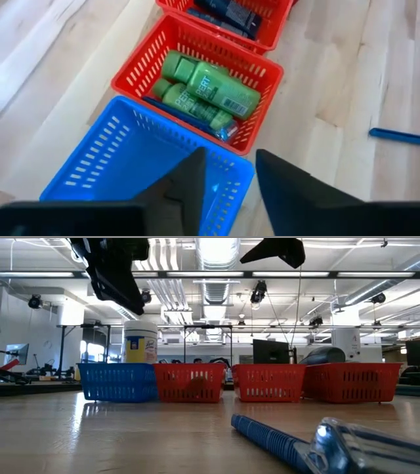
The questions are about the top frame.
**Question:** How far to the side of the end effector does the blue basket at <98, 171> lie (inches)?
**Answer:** 5.1 inches to the left

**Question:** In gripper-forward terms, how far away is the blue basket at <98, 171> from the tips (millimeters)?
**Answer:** about 94 millimeters

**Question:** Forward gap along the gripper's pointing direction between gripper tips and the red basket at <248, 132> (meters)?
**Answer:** about 0.109 meters

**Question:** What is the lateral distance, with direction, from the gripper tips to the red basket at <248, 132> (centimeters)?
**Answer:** 2.8 centimeters to the right

